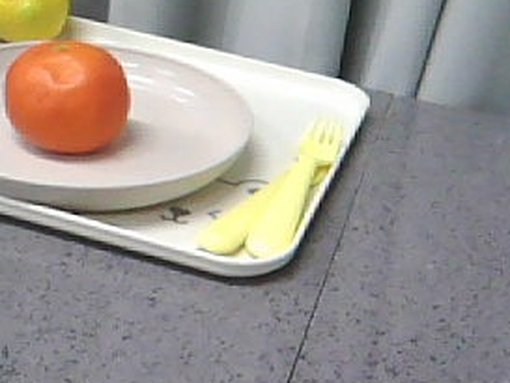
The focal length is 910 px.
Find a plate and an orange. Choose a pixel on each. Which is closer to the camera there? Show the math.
Plate: at (187, 127), depth ≈ 58.3 cm
Orange: at (66, 85), depth ≈ 49.9 cm
Comparison: 49.9 < 58.3
Answer: orange
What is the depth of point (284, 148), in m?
0.585
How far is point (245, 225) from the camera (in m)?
0.483
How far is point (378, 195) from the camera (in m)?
0.549
